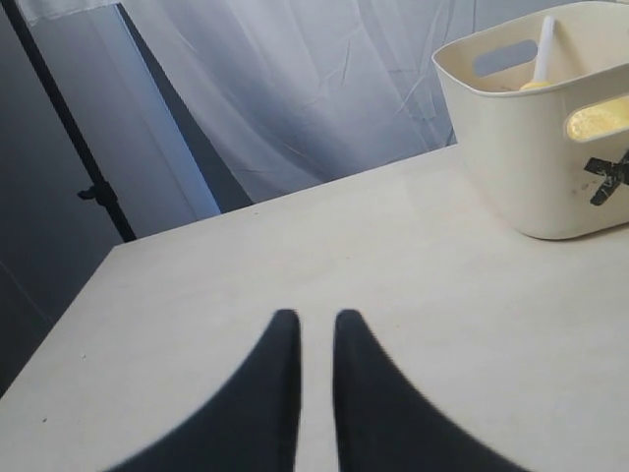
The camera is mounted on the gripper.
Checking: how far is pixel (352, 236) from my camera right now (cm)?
Around 54.5 centimeters
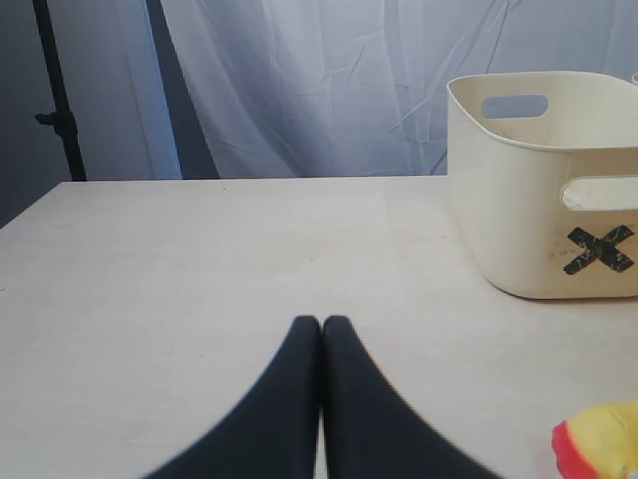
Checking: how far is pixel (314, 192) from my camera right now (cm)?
Around 65.0 centimeters
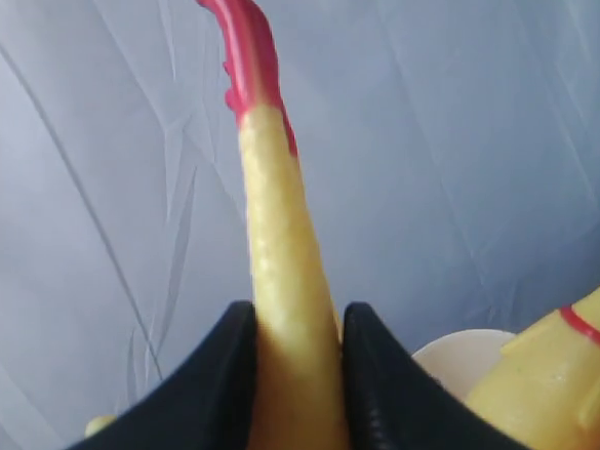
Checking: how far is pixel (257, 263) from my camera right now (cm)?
Around 11.5 centimeters
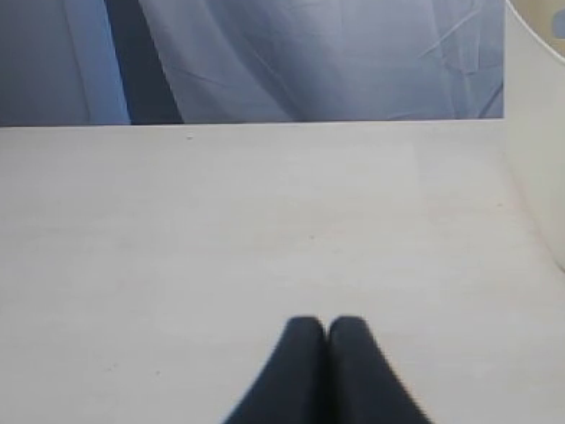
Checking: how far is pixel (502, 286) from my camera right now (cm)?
Around 44.4 centimeters
